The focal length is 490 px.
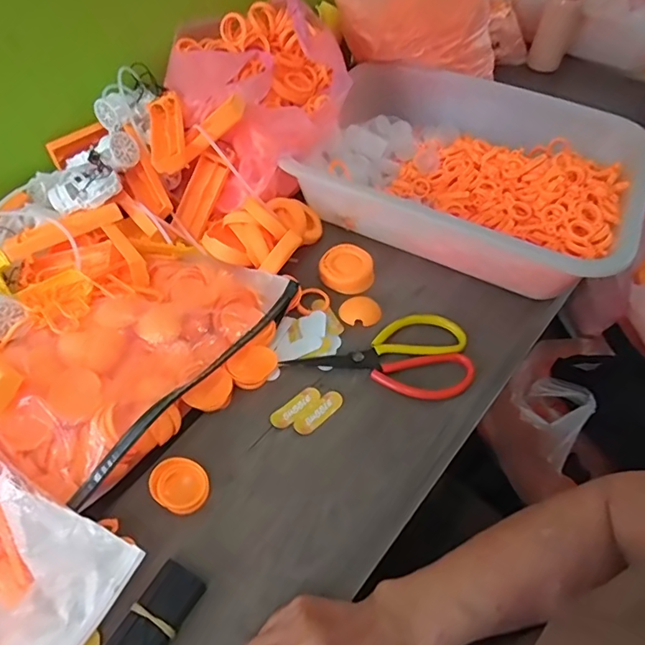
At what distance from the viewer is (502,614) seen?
32.1cm

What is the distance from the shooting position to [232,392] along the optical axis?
43.8cm

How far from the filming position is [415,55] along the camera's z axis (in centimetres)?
62.9

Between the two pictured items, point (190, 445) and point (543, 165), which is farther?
point (543, 165)

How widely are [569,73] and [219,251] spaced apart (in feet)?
2.285

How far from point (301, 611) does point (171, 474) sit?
0.457 ft

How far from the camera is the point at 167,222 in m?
0.505

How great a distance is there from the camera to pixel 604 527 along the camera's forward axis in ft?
1.109

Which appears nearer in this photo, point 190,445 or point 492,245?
point 190,445

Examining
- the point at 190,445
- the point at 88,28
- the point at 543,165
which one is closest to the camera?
the point at 190,445

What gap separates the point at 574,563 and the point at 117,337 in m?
0.371

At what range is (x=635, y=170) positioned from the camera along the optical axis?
54.6 cm

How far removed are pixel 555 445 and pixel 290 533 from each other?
34.3 cm

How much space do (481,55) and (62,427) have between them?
2.173 ft

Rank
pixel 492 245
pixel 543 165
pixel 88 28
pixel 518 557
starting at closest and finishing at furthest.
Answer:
1. pixel 518 557
2. pixel 492 245
3. pixel 543 165
4. pixel 88 28

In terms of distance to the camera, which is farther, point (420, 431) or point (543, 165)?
point (543, 165)

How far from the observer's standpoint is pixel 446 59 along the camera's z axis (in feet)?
2.085

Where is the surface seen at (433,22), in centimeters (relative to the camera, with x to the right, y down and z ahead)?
(13.4, -36.1, 57.7)

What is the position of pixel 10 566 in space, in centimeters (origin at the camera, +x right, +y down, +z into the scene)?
(-21.2, 16.6, 33.7)

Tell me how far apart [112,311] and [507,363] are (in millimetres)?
362

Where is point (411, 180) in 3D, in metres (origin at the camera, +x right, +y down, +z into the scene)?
(0.108, -0.172, 0.589)

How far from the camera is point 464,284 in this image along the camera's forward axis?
1.741ft

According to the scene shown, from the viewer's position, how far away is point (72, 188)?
496mm
